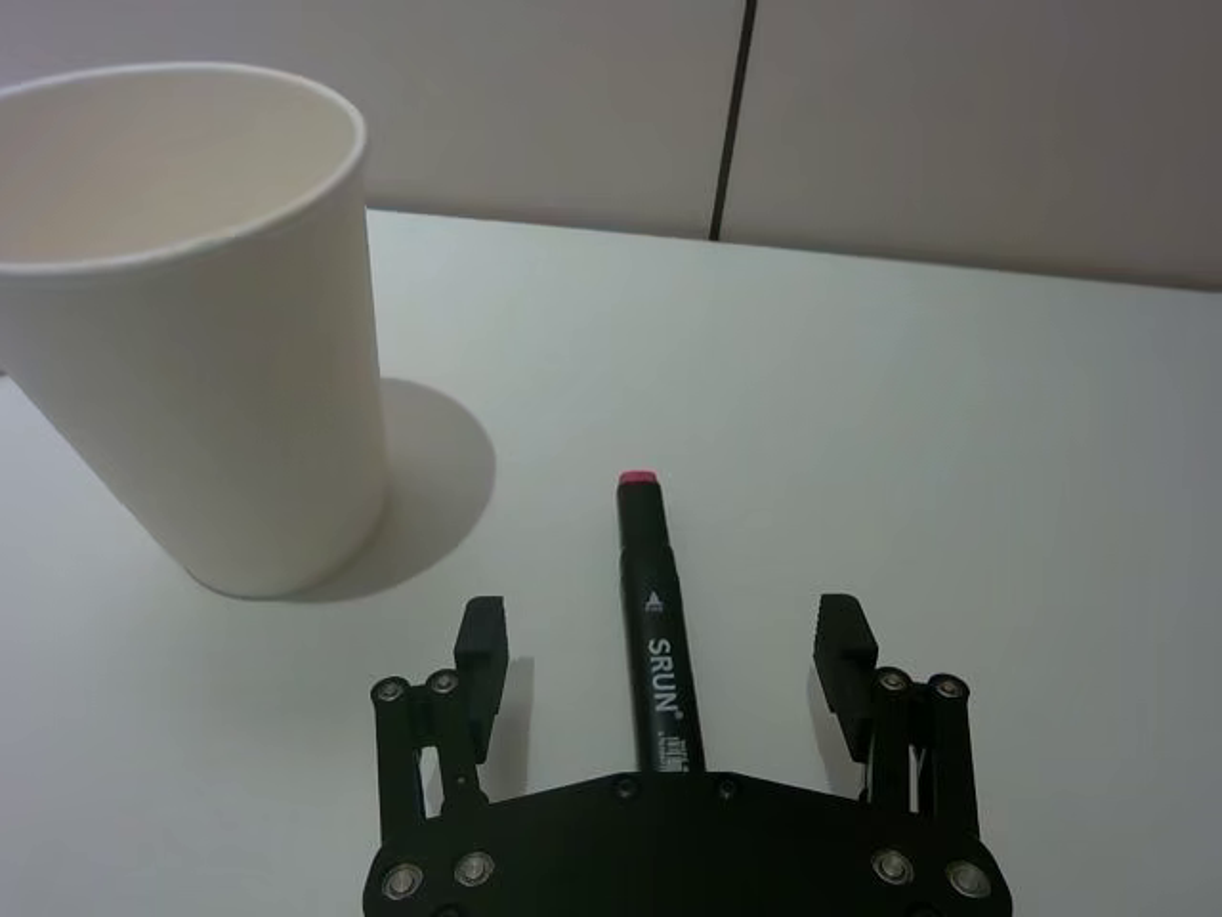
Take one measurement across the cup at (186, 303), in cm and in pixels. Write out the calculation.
Actual size ≈ 13.0 cm
Edges: (171, 63), (204, 581)
Size in the image = √((204 − 171)² + (581 − 63)²) = 519 px
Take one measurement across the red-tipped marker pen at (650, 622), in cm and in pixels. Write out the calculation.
Actual size ≈ 1.4 cm
Edges: (627, 625), (682, 619)
Size in the image = √((682 − 627)² + (625 − 619)²) = 55 px
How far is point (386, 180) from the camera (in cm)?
35.0
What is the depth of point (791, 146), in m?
0.320
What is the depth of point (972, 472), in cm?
25.7
